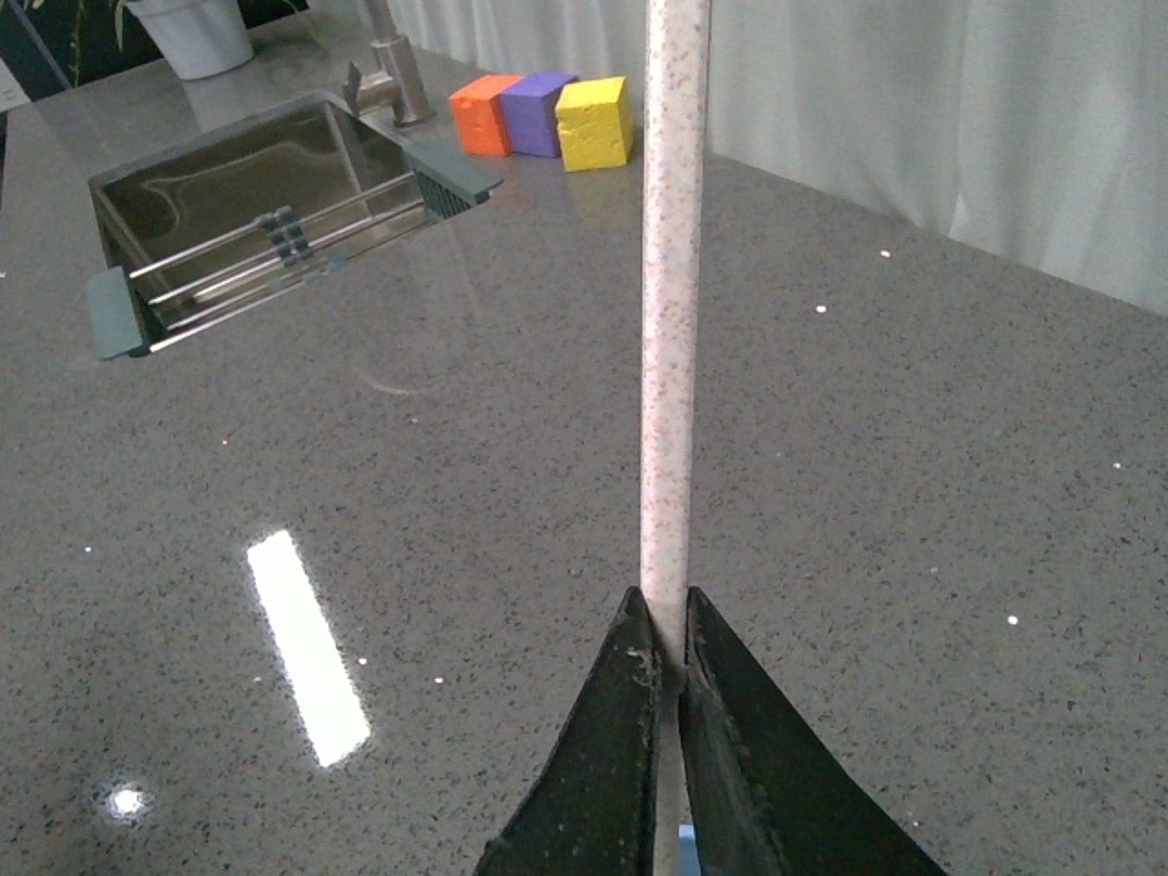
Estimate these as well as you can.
A gripper closing on the yellow cube at (594,117) needs an opening of about 6.8 centimetres.
The camera is separated from the yellow cube at (594,117) by 66.9 centimetres.
